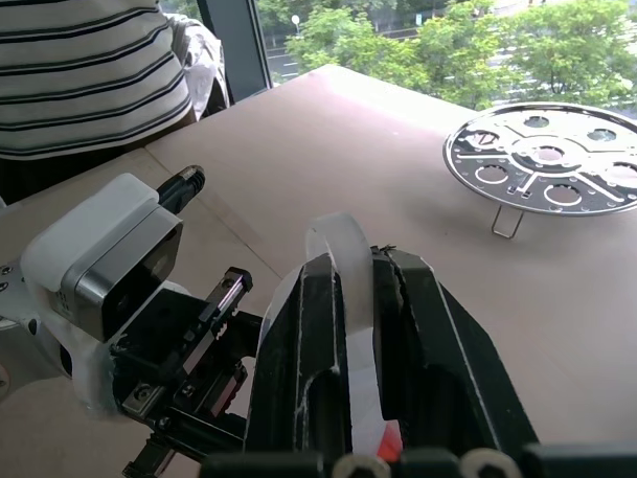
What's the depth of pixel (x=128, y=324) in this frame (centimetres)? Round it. Maybe 16 centimetres.
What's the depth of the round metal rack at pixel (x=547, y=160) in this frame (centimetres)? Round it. Maybe 43 centimetres.
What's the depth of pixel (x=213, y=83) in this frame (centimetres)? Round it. Maybe 101 centimetres.
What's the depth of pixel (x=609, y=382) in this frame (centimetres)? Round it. Maybe 29 centimetres.
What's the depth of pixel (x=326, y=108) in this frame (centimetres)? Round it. Maybe 67 centimetres.
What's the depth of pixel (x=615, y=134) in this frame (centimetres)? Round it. Maybe 44 centimetres.
